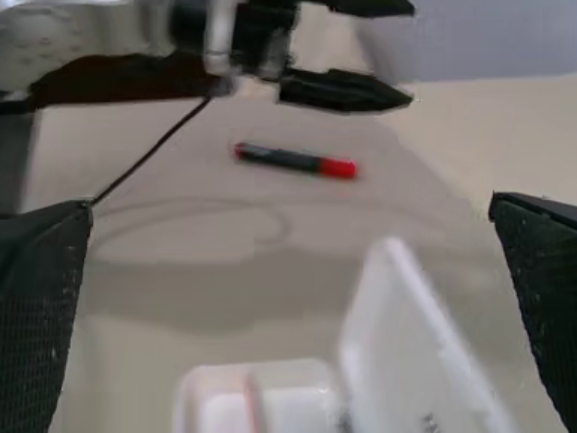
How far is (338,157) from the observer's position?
597mm

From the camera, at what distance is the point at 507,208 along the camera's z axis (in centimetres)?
9.8

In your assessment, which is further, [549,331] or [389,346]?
[389,346]

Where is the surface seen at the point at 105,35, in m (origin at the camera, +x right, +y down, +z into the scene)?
(-0.103, -0.103, 0.325)

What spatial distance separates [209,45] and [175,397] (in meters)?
0.19

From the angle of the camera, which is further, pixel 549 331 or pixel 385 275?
pixel 385 275

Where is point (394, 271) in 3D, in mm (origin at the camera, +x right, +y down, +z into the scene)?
(48, 25, 281)

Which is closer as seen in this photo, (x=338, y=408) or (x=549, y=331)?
(x=549, y=331)

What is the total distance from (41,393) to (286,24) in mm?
270

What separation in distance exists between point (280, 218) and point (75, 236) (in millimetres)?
396

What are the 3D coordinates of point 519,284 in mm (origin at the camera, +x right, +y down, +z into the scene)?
(36, 10, 96)

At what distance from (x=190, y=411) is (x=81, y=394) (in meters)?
0.06

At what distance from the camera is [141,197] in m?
0.50

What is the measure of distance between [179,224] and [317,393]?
19.2cm

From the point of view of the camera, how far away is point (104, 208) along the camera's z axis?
1.569 feet

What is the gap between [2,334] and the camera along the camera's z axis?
64mm

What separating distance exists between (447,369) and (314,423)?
9.8cm

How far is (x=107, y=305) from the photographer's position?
383 millimetres

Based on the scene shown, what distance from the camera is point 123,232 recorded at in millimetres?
454

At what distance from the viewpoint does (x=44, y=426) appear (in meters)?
0.08

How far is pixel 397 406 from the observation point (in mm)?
281
